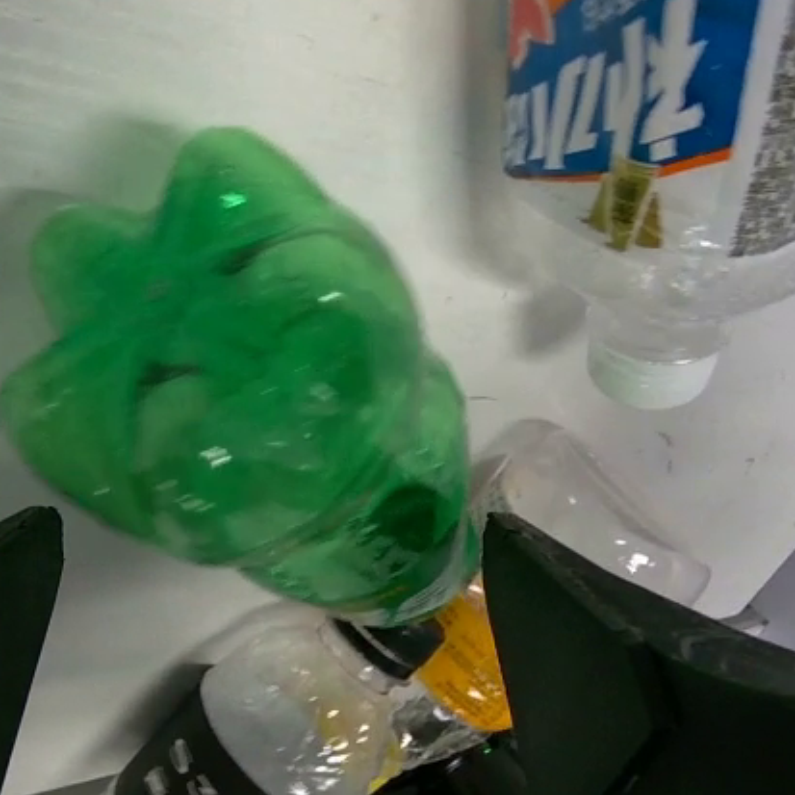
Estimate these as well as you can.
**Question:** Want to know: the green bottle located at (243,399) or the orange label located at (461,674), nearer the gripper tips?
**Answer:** The green bottle.

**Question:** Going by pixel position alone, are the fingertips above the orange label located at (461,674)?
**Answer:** Yes.

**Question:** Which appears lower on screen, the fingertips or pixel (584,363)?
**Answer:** The fingertips.

